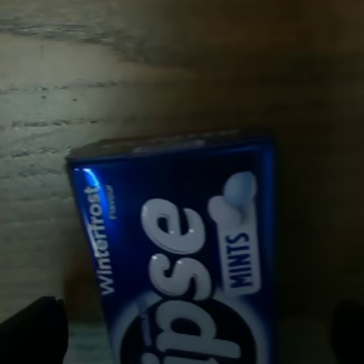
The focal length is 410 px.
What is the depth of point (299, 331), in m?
0.109
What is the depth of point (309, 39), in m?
0.092
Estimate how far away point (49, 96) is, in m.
0.096
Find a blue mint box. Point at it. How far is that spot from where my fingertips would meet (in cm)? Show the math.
Where the fingertips would meet: pixel (208, 296), depth ≈ 9.8 cm
Blue mint box: pixel (183, 273), depth ≈ 8.4 cm
Ahead = object depth - fingertip depth = 8.4 - 9.8 = -1.4 cm
Right of the fingertips ≈ -0.5 cm
Down from the fingertips ≈ -0.9 cm
Straight-line distance = sqrt(ahead^2 + right^2 + down^2) = sqrt((-1.4)^2 + (-0.5)^2 + (-0.9)^2) = 1.7 cm
